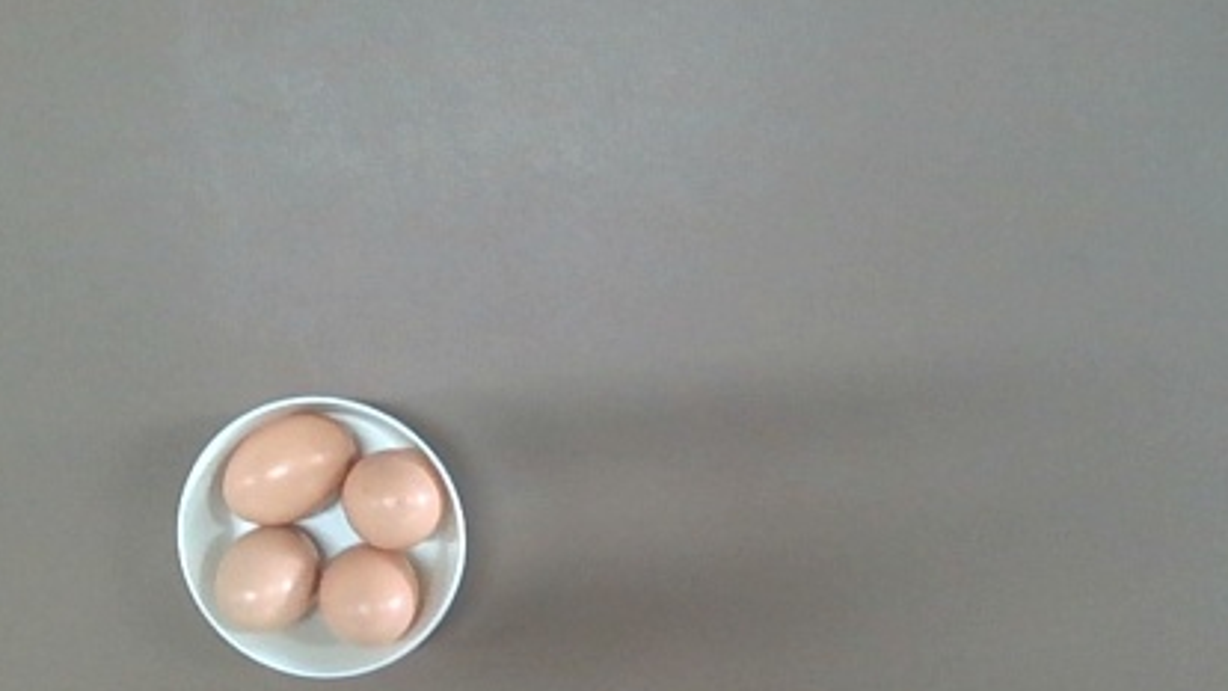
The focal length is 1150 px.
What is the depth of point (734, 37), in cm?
47.7
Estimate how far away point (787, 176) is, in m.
0.486
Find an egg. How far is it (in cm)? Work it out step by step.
Position in the image: (286, 470)
Endpoints: (259, 523), (314, 414)
Apparent size = √((314 − 259)² + (523 − 414)²) = 122 px
True size ≈ 5.1 cm
Distance from the camera = focal length × true size ÷ apparent size = 1150 × 5.1 ÷ 122 = 48.1 cm
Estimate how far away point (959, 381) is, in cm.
49.8
